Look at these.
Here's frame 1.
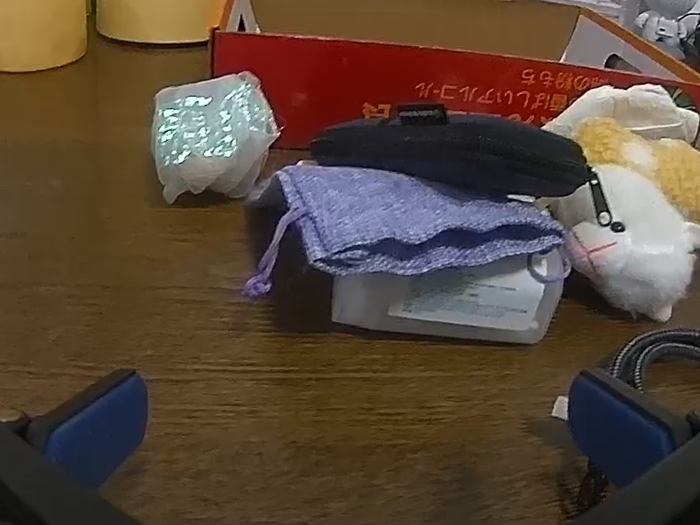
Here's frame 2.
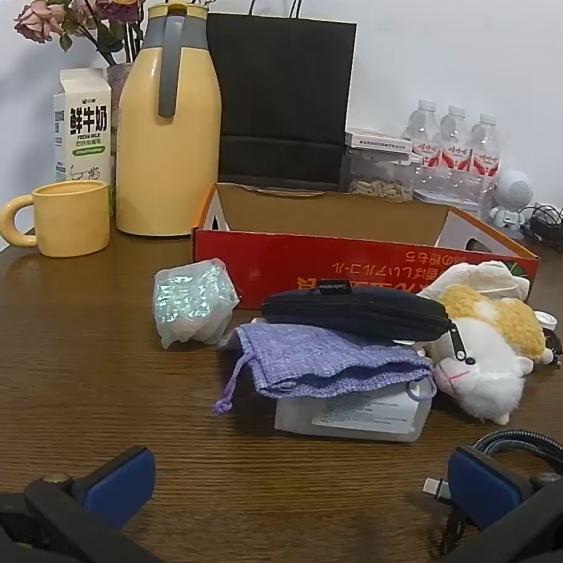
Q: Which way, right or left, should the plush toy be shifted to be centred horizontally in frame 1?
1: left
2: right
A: 1
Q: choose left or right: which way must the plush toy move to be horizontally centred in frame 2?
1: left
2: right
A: 1
